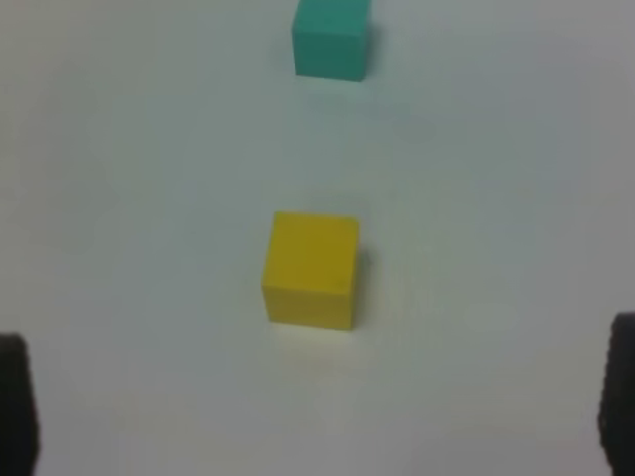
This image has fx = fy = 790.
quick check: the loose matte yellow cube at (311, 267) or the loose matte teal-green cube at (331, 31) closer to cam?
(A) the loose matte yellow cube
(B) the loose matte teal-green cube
(A)
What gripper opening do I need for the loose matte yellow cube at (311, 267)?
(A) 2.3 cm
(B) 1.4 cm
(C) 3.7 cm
(C)
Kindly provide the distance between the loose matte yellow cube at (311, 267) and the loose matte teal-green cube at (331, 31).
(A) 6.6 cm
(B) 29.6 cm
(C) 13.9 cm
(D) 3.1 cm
(C)
